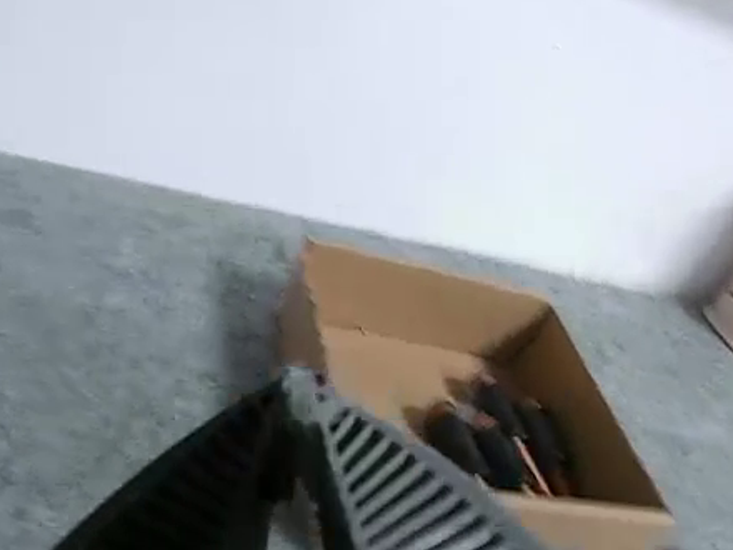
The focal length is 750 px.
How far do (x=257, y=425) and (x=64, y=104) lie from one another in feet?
1.169

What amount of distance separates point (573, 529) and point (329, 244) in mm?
174

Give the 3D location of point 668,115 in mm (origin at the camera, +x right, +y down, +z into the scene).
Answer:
(206, -109, 526)

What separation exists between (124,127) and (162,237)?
0.232 feet

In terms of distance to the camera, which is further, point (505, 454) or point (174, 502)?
point (505, 454)

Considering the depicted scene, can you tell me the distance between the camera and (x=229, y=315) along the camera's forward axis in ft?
1.277

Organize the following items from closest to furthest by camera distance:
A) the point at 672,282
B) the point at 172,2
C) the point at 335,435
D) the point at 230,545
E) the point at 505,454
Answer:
the point at 230,545, the point at 335,435, the point at 505,454, the point at 172,2, the point at 672,282

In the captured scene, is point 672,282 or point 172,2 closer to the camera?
point 172,2

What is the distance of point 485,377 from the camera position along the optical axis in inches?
16.05

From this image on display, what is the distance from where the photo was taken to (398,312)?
0.419 m

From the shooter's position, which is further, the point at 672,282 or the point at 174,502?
the point at 672,282

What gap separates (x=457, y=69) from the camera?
46.4 cm

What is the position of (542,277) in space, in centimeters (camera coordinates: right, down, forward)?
(13.3, 0.2, 57.7)

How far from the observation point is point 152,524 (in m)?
0.096

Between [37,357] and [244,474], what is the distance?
0.243 metres

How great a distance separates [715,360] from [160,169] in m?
0.430

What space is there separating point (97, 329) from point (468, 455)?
0.599ft

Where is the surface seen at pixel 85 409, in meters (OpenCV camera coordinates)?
(-0.116, 0.055, 0.305)

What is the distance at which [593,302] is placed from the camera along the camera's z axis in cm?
57.6

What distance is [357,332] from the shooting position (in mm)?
419

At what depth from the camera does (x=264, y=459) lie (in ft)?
0.365

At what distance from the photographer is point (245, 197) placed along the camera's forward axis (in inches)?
18.98

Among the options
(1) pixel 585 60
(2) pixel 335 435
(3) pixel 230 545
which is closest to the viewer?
(3) pixel 230 545
